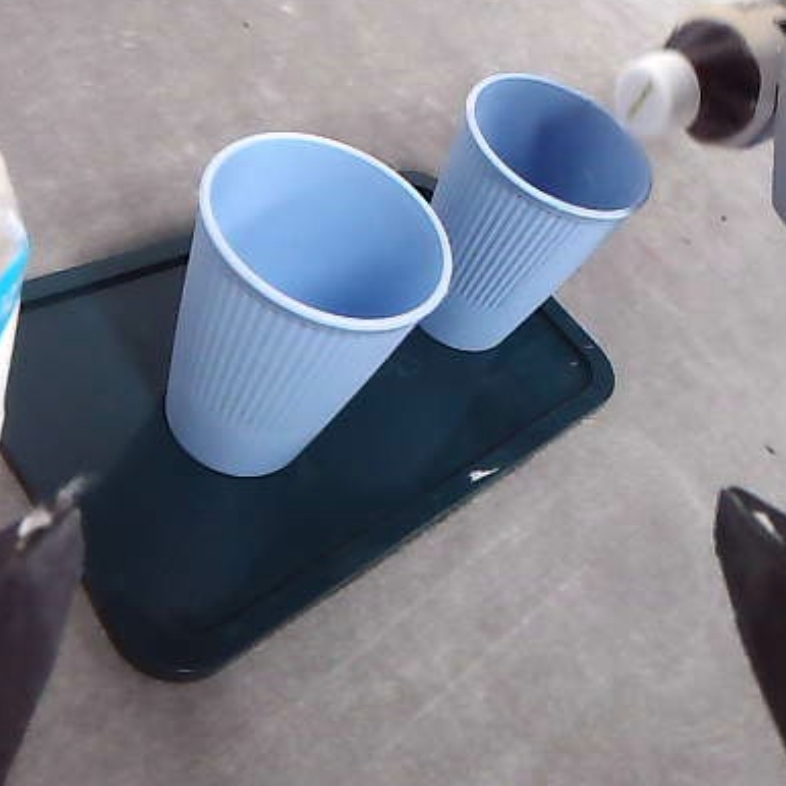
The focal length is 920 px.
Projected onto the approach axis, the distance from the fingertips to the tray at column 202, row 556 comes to 162 mm.
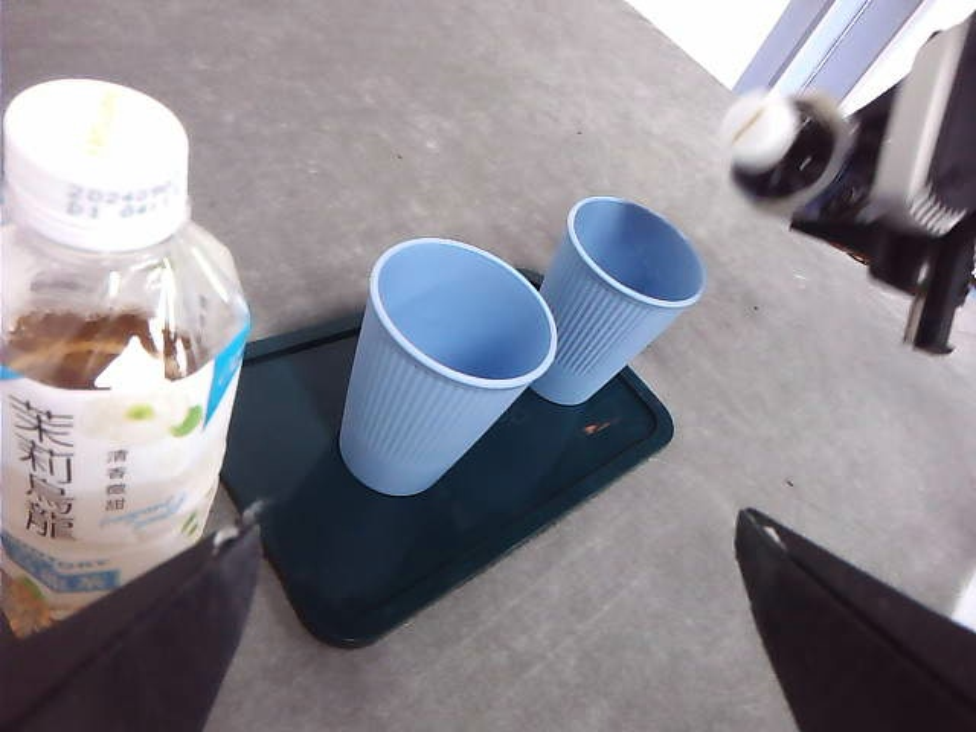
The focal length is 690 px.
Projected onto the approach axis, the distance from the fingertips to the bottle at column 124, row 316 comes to 34 mm.
